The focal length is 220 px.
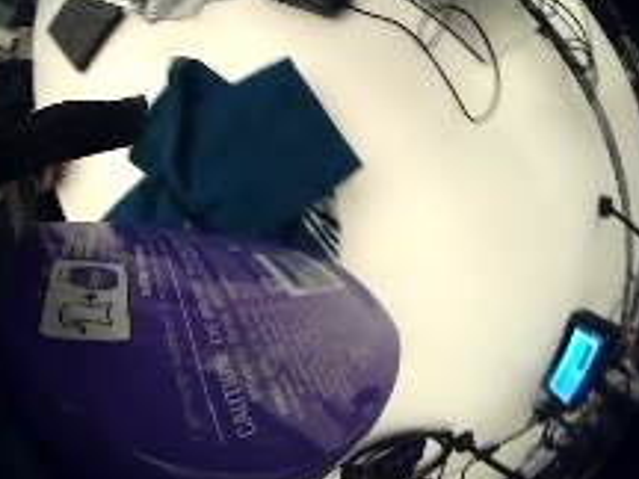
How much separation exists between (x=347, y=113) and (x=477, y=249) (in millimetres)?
183

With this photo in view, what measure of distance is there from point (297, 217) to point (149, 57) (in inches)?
10.73

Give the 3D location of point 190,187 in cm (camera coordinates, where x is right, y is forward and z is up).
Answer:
(-10.6, 16.2, 4.2)

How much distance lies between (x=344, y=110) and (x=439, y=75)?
0.364ft

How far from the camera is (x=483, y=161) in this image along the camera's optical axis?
0.189 metres

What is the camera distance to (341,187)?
192 mm

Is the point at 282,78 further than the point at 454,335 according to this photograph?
No

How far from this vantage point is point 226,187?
0.159m

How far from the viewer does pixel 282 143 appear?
0.520 ft

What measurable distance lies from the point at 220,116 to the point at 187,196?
74 millimetres

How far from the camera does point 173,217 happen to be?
16.5 cm

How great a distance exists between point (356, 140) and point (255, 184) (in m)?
0.096

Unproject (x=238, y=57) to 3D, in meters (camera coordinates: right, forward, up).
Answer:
(-0.076, 0.170, 0.184)

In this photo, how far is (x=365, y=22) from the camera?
164 millimetres

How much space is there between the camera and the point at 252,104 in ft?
0.504

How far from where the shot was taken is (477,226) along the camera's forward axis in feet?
0.654

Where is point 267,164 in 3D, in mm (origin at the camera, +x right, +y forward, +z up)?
(-38, 160, 57)

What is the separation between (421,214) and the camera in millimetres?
196

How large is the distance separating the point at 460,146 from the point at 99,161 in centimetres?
40.8
